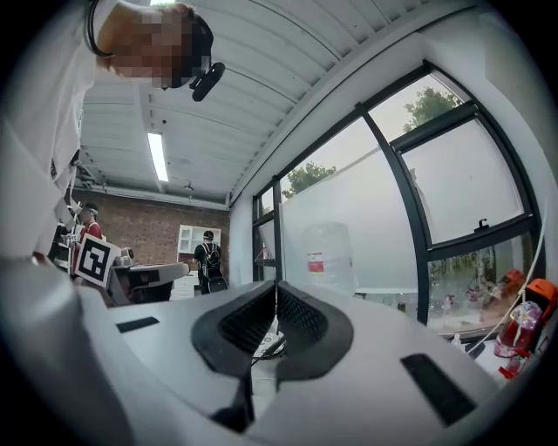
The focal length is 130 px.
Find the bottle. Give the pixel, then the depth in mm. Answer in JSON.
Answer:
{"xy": [330, 257], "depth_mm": 597}

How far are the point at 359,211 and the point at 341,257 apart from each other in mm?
659

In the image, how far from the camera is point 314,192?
1.537 metres

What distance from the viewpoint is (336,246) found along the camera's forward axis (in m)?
0.596

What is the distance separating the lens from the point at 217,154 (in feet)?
6.483

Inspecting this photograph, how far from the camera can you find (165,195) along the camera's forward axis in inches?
95.29

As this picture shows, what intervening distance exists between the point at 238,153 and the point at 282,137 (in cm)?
86.9

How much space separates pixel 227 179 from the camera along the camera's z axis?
2.707 metres

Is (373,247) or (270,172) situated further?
(270,172)

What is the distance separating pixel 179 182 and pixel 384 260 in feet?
12.222

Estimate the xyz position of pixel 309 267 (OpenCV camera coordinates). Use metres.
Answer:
(0.157, 0.270, 0.683)

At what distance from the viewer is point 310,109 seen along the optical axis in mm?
1179

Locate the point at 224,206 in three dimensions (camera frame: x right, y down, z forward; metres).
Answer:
(-1.445, -0.322, 3.241)

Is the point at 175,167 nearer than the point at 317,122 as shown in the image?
No

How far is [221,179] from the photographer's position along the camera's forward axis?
2659 millimetres

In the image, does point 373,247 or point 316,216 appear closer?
point 373,247

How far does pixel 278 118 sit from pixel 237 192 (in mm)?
1893

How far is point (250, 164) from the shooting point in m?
2.305
